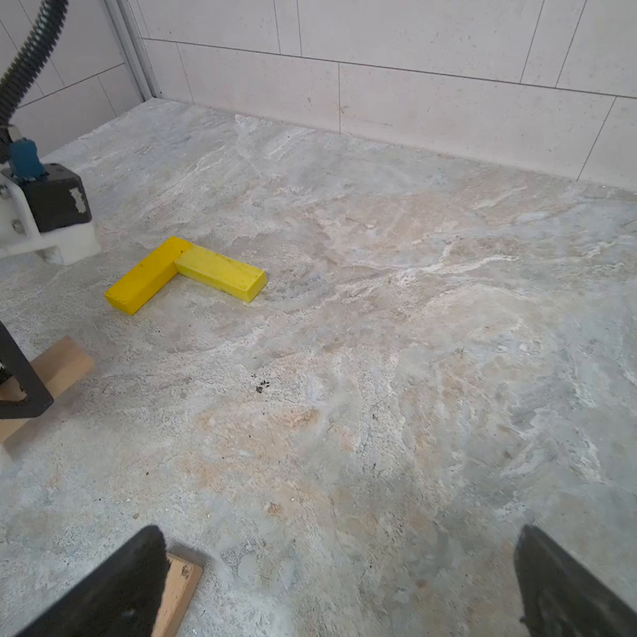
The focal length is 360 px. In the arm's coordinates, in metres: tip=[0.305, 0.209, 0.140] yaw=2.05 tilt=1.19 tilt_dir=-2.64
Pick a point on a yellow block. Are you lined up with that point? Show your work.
Yellow block: pixel (135, 288)
Spot straight below the gripper: (350, 608)
Gap right in the picture ≈ -0.192 m
Gap up in the picture ≈ 0.223 m
Picture right, in the arm's axes = (cos(yaw), sin(yaw)) = (cos(2.05), sin(2.05)) = (-0.461, 0.887)
Picture up, in the arm's axes = (-sin(yaw), cos(yaw)) = (-0.887, -0.461)
Move = gap right * picture right + gap up * picture up = -0.192 * (-0.461, 0.887) + 0.223 * (-0.887, -0.461) = (-0.109, -0.273) m
New position = tip + move = (0.305, 0.209) + (-0.109, -0.273) = (0.196, -0.064) m
Length of the move = sqrt((-0.109)^2 + (-0.273)^2) = 0.294 m
Lined up (within 0.02 m)? 0.294 >= 0.02, so no
